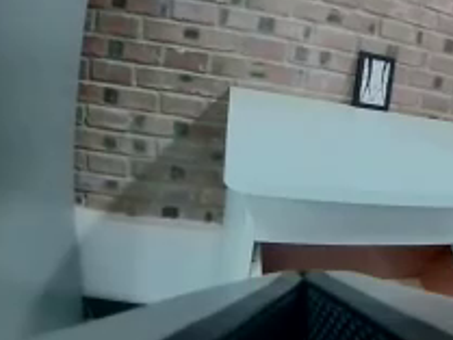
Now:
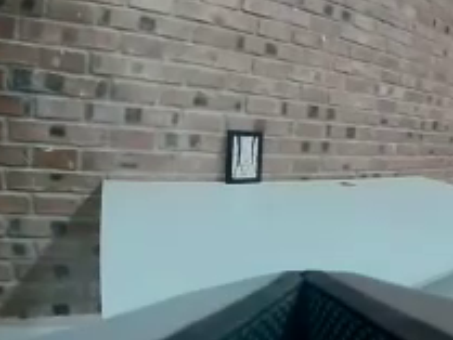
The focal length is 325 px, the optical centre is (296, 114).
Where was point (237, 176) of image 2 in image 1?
[364, 101]
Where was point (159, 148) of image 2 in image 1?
[289, 61]
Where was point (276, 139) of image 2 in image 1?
[408, 69]
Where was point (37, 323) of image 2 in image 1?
[145, 222]
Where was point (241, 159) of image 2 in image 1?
[370, 83]
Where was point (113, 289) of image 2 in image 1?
[239, 145]
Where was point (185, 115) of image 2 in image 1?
[317, 31]
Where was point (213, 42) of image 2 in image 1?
out of view
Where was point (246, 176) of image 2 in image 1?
[373, 102]
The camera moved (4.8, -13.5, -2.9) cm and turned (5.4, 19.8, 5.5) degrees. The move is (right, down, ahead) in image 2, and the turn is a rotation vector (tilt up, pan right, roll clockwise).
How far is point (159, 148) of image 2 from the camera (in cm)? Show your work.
Match in image 1: (289, 61)
Lens distortion: too large to triangulate
Depth by eye ≈ 82.1 cm
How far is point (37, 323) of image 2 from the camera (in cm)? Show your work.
Match in image 1: (145, 222)
Lens distortion: too large to triangulate
Depth by eye ≈ 64.7 cm
